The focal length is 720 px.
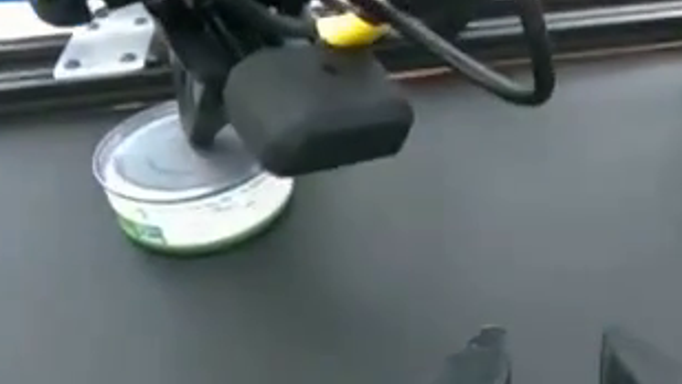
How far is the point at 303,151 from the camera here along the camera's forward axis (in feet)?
0.794

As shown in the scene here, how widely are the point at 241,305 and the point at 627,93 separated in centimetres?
25.6

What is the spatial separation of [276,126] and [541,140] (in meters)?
0.192

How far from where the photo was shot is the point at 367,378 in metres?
0.271

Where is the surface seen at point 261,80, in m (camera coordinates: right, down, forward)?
(-0.025, -0.037, 0.253)

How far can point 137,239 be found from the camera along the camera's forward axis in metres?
0.346

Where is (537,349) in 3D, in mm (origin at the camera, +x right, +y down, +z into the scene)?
(76, 62, 268)

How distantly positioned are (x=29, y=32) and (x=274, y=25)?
12.19 inches

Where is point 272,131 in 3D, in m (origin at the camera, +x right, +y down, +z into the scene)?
(-0.021, -0.019, 0.240)

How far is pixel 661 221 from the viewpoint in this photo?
0.316 meters

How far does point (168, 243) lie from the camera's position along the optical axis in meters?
0.336

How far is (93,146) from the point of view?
0.427 metres

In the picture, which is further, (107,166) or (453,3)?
(107,166)

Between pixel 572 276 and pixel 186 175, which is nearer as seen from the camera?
pixel 572 276

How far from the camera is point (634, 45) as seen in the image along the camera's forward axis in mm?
452

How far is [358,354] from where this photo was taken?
28.1 centimetres

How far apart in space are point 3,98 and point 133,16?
9.2 cm

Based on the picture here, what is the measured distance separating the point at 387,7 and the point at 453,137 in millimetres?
173

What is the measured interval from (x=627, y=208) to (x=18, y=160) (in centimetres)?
32.3

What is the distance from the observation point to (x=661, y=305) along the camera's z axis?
0.276 metres

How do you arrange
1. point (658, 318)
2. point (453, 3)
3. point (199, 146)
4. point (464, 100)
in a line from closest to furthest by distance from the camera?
point (453, 3) < point (658, 318) < point (199, 146) < point (464, 100)

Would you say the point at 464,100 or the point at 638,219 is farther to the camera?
the point at 464,100

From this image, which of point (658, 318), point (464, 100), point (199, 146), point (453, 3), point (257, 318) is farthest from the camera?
point (464, 100)
